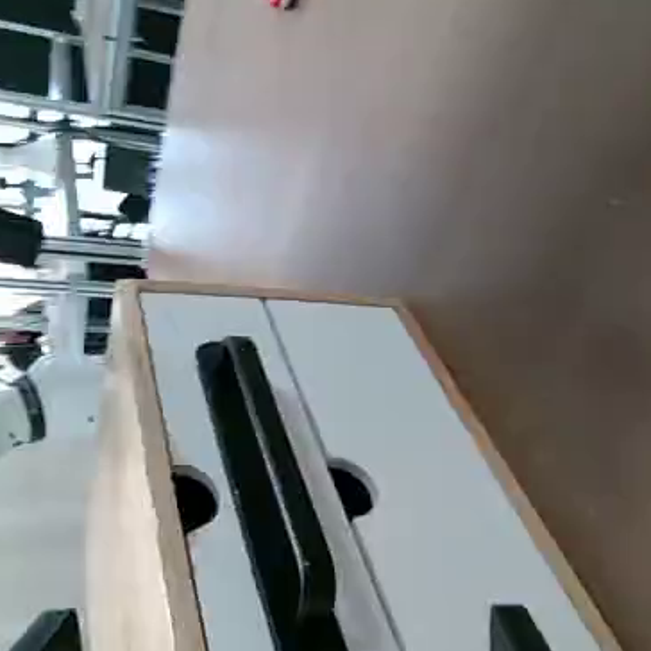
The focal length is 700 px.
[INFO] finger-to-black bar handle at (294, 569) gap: 13.9 centimeters
